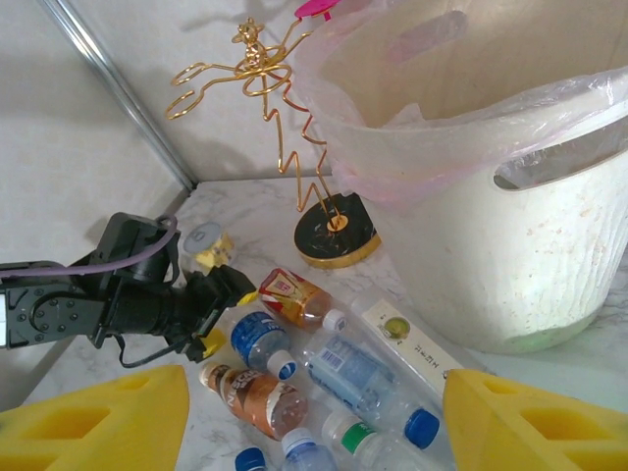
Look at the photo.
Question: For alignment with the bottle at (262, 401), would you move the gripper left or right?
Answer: left

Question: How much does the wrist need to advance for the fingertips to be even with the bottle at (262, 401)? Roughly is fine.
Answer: 23 centimetres

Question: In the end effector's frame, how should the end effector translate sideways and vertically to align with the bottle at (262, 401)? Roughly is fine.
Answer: left 6 centimetres, then down 25 centimetres

